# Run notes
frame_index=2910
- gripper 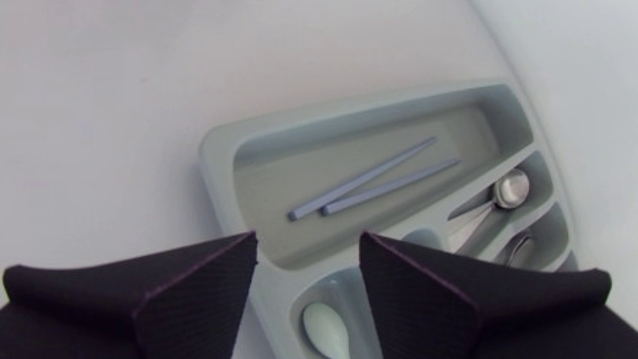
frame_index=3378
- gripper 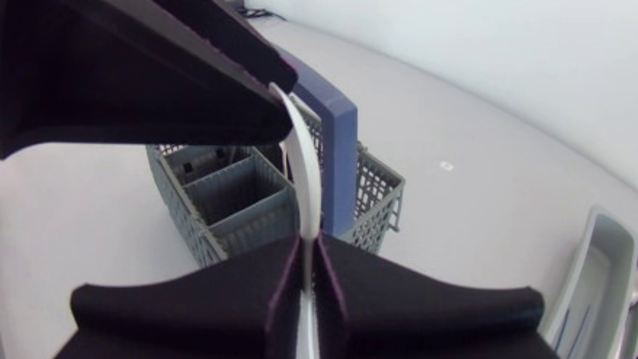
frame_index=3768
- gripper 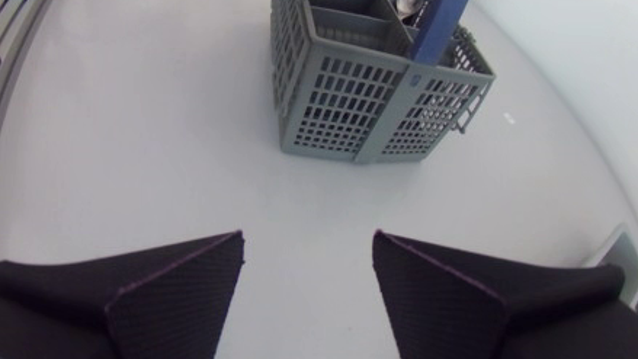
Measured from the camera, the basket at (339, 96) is 219 mm away.
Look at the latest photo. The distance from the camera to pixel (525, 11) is 561 mm.
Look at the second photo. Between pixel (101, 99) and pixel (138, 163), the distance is 423 mm.
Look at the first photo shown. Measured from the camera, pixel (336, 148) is 237 mm away.
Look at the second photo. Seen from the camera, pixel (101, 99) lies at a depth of 63 mm.
